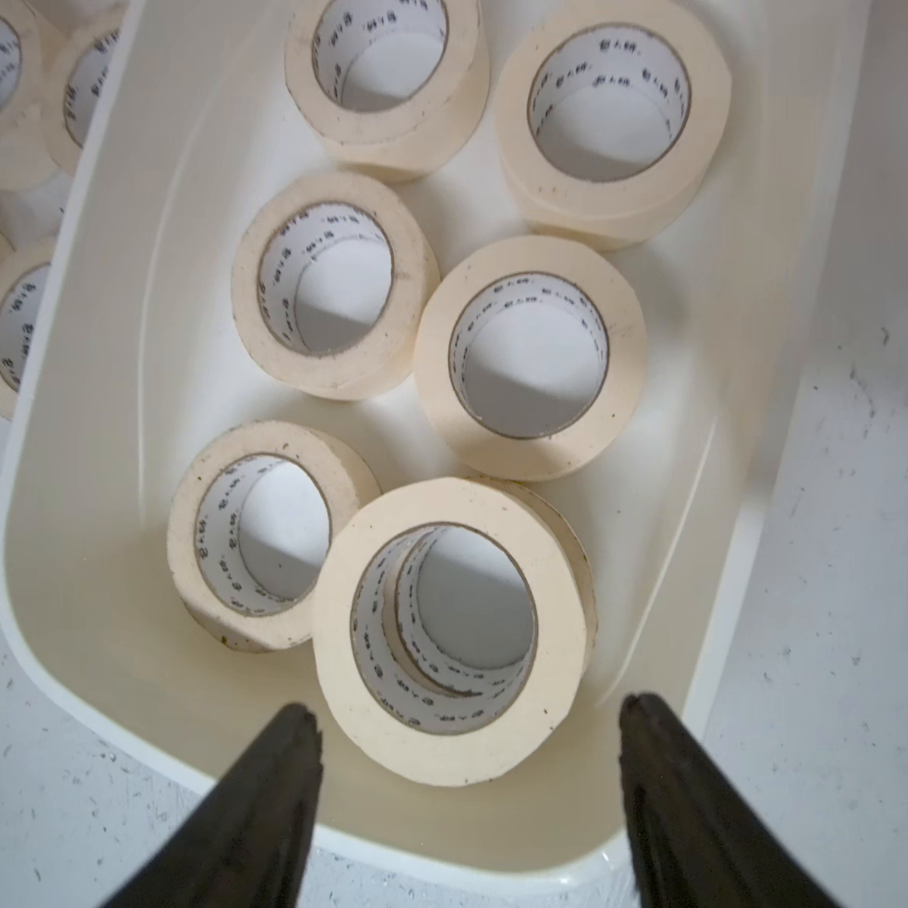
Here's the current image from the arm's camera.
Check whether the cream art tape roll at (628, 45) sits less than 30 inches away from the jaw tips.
Yep

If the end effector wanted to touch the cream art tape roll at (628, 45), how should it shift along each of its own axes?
Right by 3.5 inches, up by 5.7 inches, forward by 10.6 inches

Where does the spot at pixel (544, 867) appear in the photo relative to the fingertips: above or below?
Below

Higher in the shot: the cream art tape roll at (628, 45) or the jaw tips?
The cream art tape roll at (628, 45)

